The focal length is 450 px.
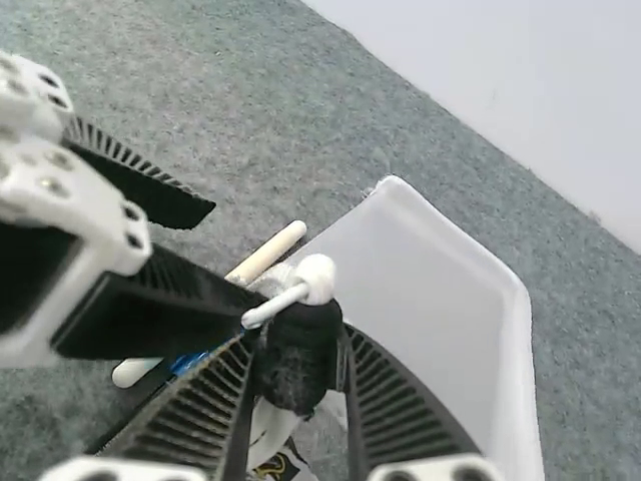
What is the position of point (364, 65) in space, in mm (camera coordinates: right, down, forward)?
(33, -173, 447)

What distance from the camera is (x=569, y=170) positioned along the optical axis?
407mm

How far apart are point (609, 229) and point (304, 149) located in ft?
0.920

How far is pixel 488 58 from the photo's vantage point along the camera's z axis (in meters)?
0.403

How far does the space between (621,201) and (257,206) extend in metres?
0.312

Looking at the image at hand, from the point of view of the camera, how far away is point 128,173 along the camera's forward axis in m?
0.145

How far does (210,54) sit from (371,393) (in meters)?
0.366

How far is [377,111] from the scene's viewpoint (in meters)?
0.408

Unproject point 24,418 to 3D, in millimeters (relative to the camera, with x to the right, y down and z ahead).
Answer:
(-136, 79, 199)

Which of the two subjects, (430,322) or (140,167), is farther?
(430,322)

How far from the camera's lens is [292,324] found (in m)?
0.118

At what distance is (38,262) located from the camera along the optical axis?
0.094m

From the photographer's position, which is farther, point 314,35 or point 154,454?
point 314,35

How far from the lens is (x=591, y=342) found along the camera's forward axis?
0.318 meters

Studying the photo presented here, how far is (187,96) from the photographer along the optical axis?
13.75 inches

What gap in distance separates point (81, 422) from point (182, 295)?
0.449 feet

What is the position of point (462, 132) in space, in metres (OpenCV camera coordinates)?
(0.124, -0.102, 0.426)

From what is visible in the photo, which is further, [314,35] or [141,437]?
[314,35]

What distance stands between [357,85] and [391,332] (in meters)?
0.258

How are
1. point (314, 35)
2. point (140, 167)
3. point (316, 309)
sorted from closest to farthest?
point (316, 309) → point (140, 167) → point (314, 35)

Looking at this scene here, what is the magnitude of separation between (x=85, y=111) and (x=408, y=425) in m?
0.313

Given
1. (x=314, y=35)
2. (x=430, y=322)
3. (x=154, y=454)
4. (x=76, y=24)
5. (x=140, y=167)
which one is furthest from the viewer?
(x=314, y=35)

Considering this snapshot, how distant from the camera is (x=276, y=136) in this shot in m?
0.351
